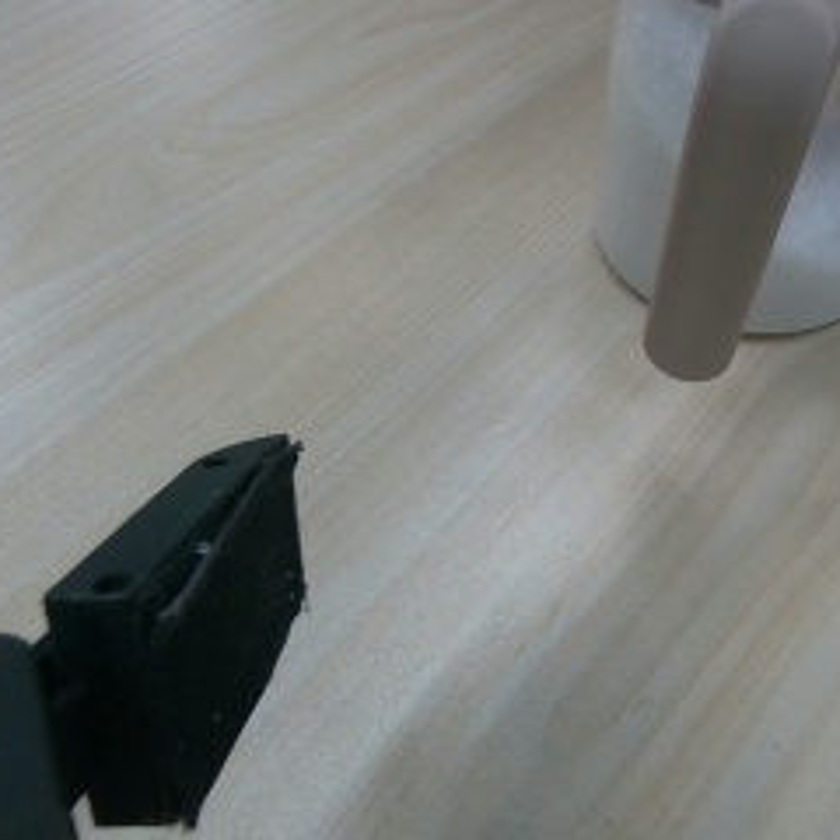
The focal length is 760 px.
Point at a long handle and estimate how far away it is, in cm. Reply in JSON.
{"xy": [778, 40], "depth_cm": 10.5}
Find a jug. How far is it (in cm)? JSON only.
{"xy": [792, 106], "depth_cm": 10.9}
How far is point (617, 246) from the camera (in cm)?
19.3
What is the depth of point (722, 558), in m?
0.154
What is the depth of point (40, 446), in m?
0.166
